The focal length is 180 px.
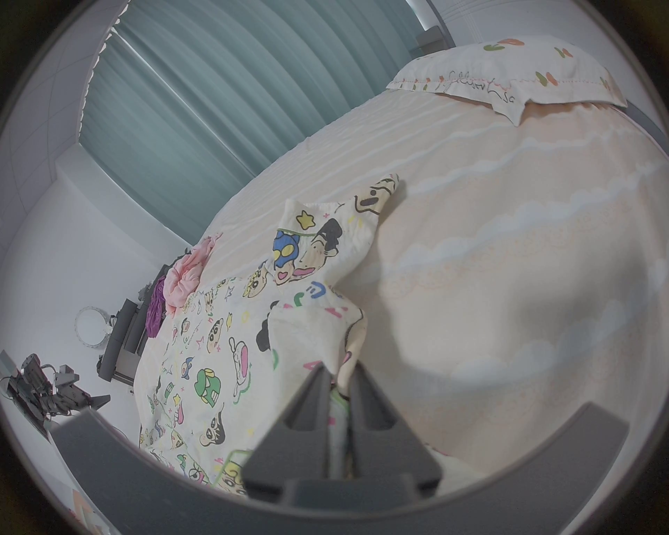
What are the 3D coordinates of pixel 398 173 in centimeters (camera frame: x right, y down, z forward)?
(7.1, -10.4, 17.9)

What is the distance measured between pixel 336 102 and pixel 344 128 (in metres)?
0.806

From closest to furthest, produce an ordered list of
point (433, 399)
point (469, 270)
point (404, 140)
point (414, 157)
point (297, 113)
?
1. point (433, 399)
2. point (469, 270)
3. point (414, 157)
4. point (404, 140)
5. point (297, 113)

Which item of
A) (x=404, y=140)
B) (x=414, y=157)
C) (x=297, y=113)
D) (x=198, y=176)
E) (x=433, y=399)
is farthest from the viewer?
(x=198, y=176)

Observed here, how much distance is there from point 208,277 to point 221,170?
1.509m

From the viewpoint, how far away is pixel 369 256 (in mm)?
131

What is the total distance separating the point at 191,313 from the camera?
319 mm

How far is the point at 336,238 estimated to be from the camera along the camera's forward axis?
0.131 m

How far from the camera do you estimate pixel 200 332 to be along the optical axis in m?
0.240

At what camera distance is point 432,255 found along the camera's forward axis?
10.5 centimetres

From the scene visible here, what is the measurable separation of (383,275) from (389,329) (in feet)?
0.121

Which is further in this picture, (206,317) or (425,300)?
(206,317)

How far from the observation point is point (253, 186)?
2.815 ft

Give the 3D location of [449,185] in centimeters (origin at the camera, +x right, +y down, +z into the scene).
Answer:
(9.7, -7.0, 12.8)

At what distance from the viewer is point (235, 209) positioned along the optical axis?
30.30 inches

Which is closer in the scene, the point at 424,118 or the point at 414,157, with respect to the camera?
the point at 414,157

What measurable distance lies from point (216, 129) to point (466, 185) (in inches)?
68.95

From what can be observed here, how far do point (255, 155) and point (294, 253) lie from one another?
156.6 cm

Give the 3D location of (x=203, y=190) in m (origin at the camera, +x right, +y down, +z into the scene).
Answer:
(-1.333, -0.793, 1.501)

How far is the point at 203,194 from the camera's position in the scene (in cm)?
154.3

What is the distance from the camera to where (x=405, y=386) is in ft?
0.241

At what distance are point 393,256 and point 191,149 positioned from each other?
77.70 inches

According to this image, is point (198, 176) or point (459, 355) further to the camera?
point (198, 176)
